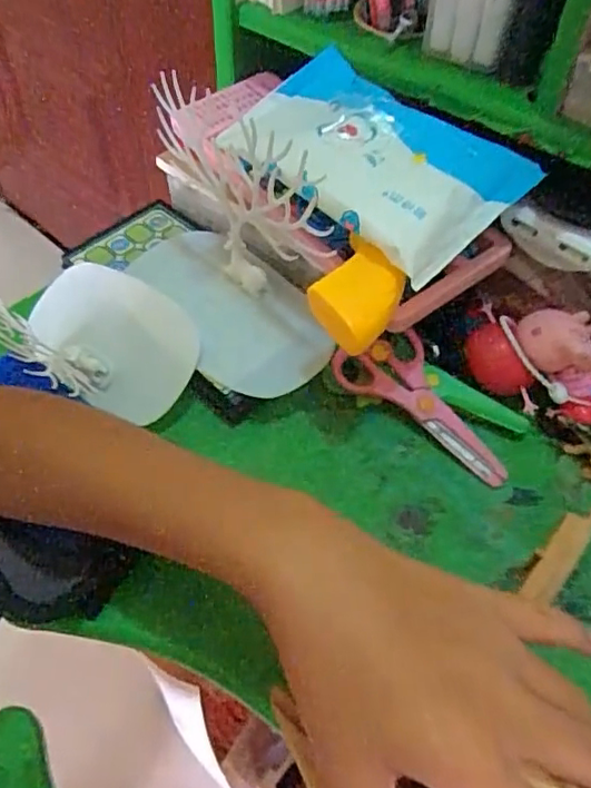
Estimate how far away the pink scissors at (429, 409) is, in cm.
40.2
